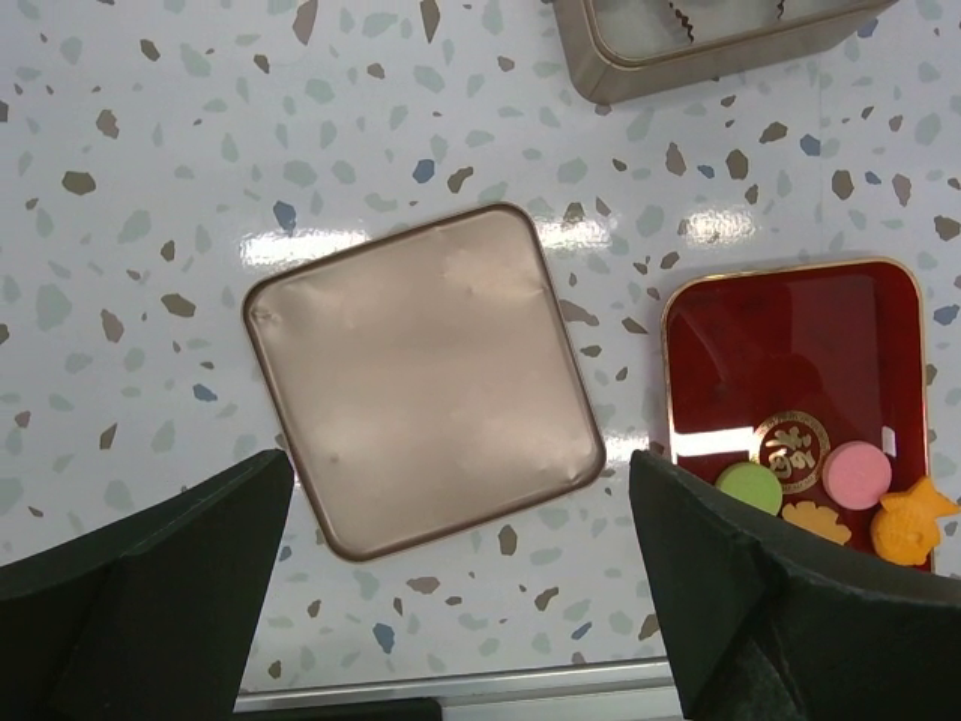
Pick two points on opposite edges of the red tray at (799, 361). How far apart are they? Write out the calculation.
Actual span: about 16.3 cm
Edges: (668, 416), (924, 402)
Apparent span = sqrt((924 - 668)^2 + (416 - 402)^2) = 256 px
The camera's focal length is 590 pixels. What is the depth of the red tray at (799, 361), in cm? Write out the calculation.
Distance from the camera = focal length * actual span / apparent span = 590 * 16.3 / 256 = 37.6 cm
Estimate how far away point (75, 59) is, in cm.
34.0
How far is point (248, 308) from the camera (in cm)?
35.5
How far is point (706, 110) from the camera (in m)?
0.364
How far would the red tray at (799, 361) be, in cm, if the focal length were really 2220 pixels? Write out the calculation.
Distance from the camera = focal length * actual span / apparent span = 2220 * 16.3 / 256 = 141.4 cm
